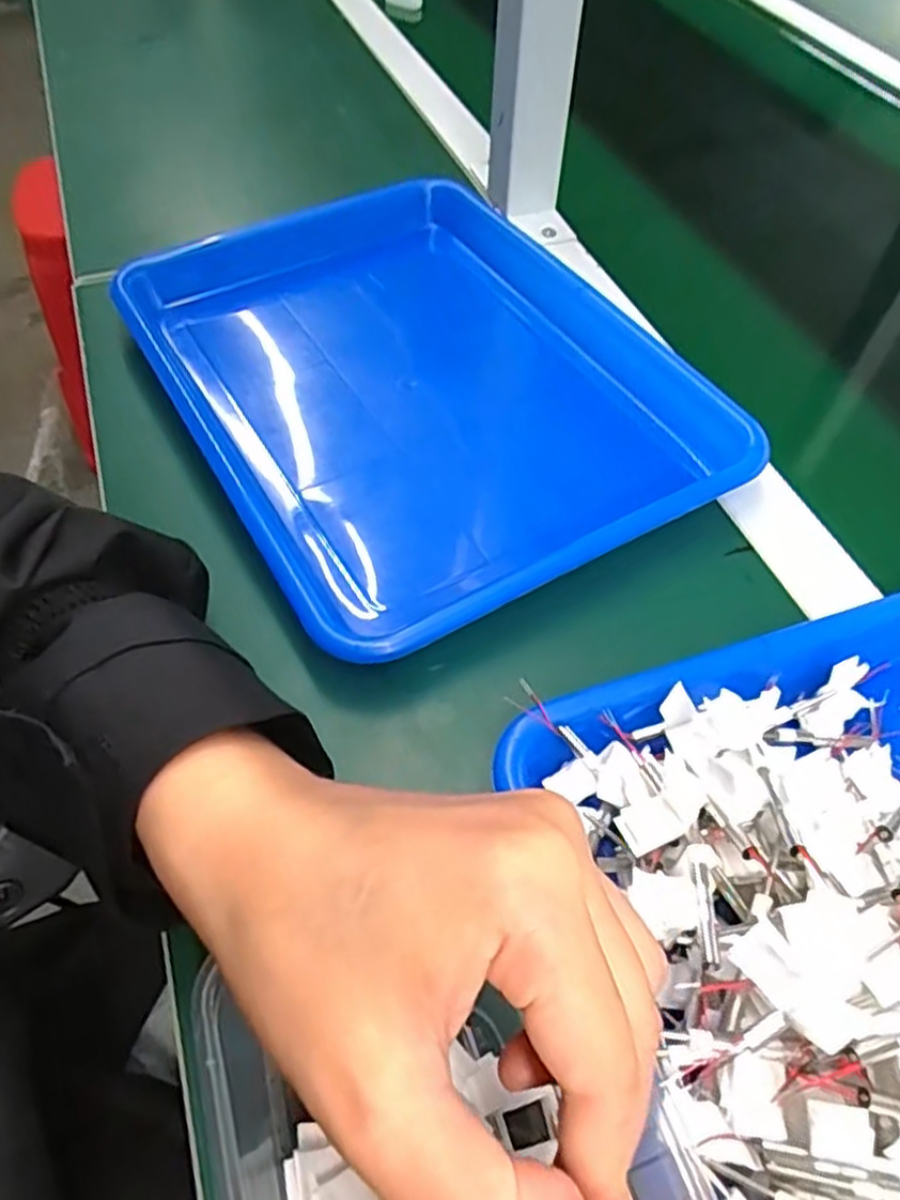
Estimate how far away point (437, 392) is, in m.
0.405
